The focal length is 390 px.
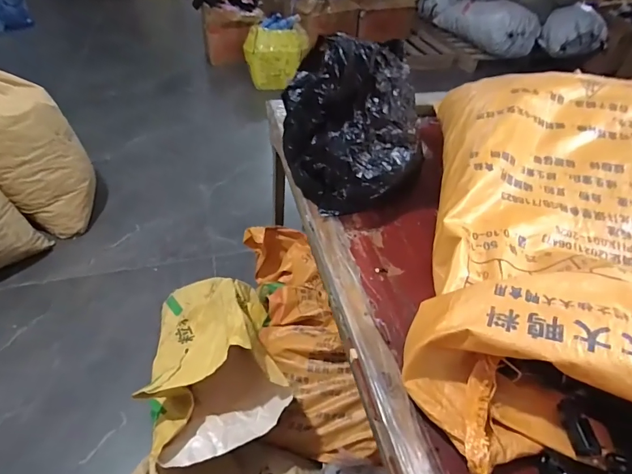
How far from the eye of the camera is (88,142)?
1974 mm

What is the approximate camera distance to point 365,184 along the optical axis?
64.4cm

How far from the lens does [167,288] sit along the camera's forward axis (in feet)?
4.511

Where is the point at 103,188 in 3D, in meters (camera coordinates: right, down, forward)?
(-0.967, -0.219, 1.769)

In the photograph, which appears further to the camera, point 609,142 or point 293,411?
point 293,411

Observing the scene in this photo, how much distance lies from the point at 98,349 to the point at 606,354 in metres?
1.271

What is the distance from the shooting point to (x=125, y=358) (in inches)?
47.80

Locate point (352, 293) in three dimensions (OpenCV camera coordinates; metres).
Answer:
(0.052, 0.079, 0.552)

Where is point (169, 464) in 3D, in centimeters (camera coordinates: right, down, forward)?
(-26.7, 41.3, 70.1)

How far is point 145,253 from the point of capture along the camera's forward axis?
1.515 metres

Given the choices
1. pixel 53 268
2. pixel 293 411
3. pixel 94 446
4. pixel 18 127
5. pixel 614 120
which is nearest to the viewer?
pixel 614 120

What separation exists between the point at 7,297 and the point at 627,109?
5.902ft

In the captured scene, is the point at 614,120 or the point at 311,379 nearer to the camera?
the point at 614,120

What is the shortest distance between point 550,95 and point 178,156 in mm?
1775

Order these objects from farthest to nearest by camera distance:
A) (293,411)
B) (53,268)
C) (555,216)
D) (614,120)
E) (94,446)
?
(53,268), (94,446), (293,411), (614,120), (555,216)

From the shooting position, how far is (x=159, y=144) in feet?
6.965

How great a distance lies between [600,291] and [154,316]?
1.254m

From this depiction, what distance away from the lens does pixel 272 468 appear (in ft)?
2.842

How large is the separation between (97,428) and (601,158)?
134.3 centimetres

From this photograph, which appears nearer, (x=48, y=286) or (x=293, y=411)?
(x=293, y=411)

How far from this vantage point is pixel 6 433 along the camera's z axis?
1.002m

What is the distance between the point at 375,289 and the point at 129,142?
195.9 centimetres

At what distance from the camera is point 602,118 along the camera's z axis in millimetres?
679
